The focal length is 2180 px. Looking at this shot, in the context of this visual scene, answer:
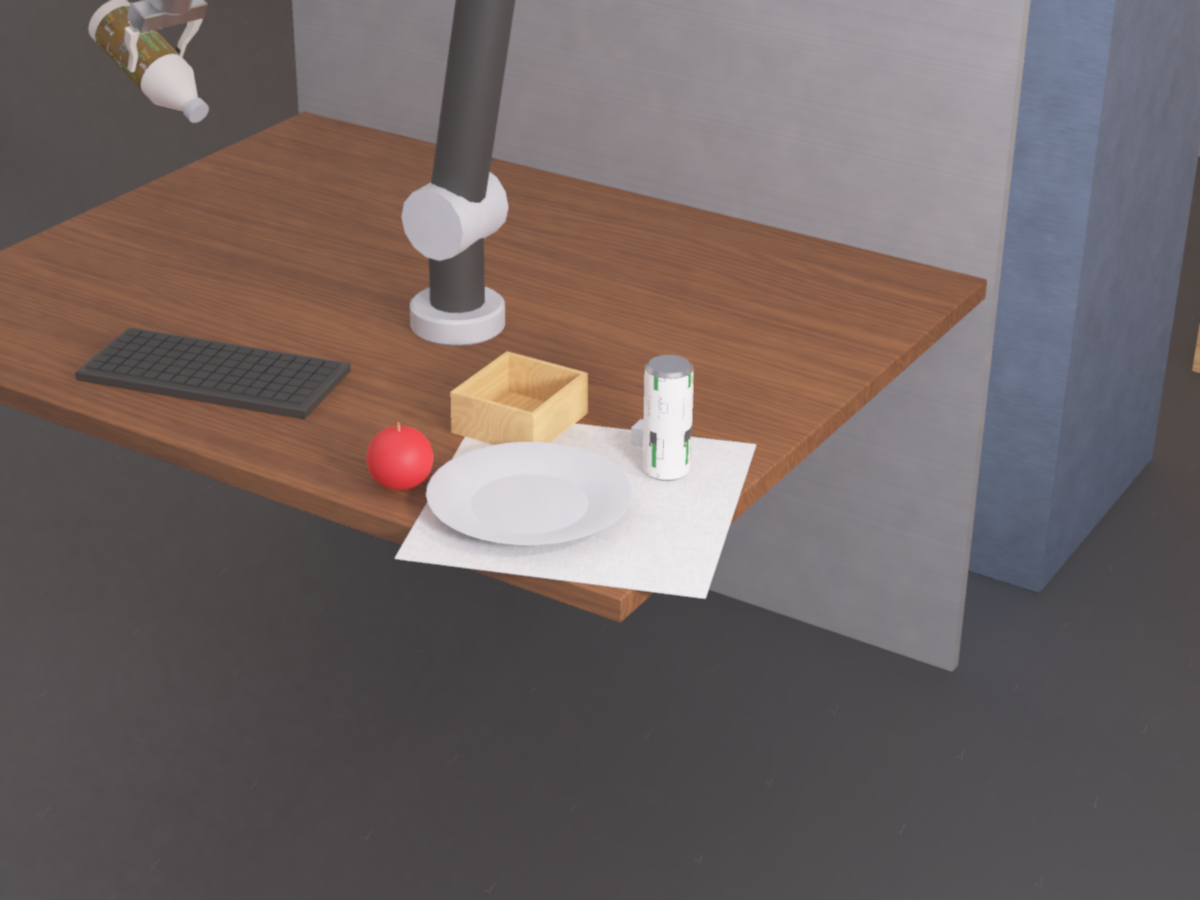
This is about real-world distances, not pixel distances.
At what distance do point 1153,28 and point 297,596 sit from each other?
1524 millimetres

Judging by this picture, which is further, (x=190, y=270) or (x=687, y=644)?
(x=687, y=644)

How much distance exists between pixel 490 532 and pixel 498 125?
1100mm

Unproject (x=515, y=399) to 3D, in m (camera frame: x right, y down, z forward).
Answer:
(-0.100, -0.060, 2.575)

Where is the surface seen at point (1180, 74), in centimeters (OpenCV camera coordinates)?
(87.5, -56.6, 328.3)

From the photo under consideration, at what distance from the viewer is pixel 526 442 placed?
2450mm

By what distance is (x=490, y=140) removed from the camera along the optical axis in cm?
260.5

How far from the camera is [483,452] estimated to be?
2431mm

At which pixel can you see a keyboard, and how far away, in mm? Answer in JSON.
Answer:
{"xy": [215, 372], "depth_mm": 2599}

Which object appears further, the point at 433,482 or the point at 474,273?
the point at 474,273

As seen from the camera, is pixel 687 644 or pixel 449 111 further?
pixel 687 644

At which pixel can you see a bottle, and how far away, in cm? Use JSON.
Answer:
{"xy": [152, 63], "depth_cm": 281.0}

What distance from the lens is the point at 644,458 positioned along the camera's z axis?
2416 millimetres

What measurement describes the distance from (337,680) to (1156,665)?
120.5 centimetres

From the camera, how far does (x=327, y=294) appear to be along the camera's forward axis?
9.299 feet

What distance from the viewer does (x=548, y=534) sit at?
2297 mm

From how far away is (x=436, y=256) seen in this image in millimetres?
2659

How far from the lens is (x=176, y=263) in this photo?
291.5 cm

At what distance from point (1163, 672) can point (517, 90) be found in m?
1.277
